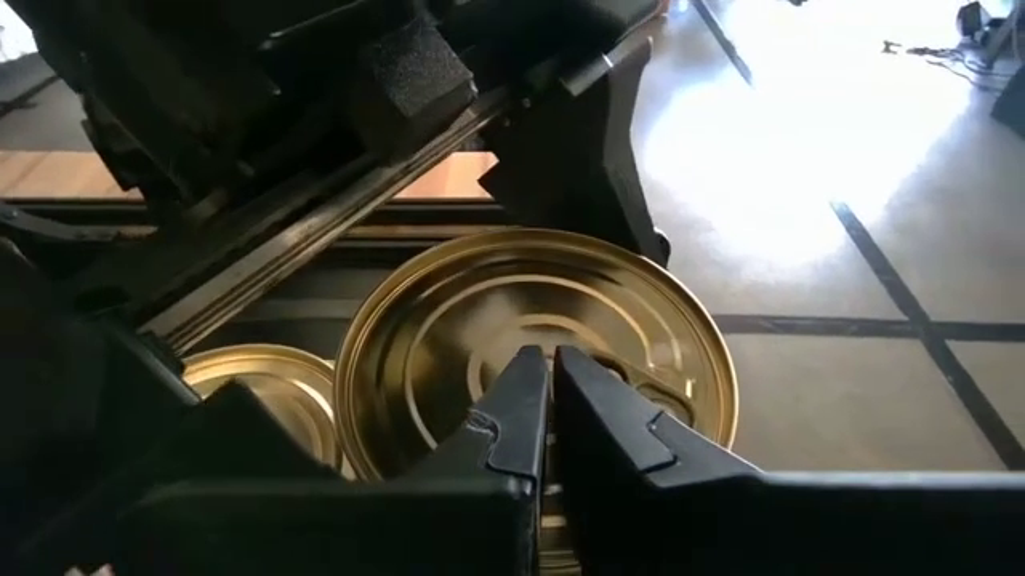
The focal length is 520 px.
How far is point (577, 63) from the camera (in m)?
0.121
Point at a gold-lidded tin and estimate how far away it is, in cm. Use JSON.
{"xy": [510, 288], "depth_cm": 12.6}
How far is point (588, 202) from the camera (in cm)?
13.7
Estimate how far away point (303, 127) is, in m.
0.091
